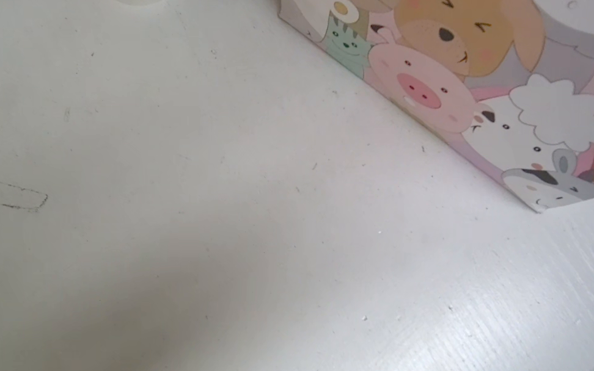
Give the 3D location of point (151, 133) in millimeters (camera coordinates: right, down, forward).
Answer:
(-91, -30, 256)

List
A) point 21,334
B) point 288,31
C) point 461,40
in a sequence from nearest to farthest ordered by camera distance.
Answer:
point 461,40
point 21,334
point 288,31

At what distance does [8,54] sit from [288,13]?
17.9 centimetres

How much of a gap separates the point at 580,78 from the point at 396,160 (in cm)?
11.2

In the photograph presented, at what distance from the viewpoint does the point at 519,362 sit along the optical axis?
24.3 cm

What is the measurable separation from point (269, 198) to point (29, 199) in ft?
0.469

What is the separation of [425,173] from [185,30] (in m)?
0.179

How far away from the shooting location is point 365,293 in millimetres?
245

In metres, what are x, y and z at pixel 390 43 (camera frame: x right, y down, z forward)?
(0.049, -0.069, 0.218)

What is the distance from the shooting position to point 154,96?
0.857 feet

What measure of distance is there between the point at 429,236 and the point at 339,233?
2.24 inches

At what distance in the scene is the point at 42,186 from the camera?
0.804ft

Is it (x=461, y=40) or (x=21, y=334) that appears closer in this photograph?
(x=461, y=40)

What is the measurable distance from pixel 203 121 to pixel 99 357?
5.62 inches

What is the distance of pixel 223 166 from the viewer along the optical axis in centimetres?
25.5

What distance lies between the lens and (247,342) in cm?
23.5

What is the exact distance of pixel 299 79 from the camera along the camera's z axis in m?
0.270

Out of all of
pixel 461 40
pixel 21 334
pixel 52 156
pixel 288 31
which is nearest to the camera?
pixel 461 40

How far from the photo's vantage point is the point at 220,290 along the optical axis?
24.0 cm

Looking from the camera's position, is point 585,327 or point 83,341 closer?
point 83,341

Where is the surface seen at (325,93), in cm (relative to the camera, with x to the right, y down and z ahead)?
(1.9, -5.6, 26.9)

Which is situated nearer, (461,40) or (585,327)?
(461,40)

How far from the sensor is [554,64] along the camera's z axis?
16.8 cm
